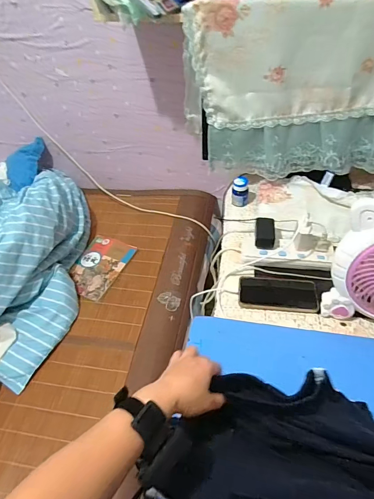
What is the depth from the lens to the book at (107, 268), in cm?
121.9
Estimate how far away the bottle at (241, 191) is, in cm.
91.2
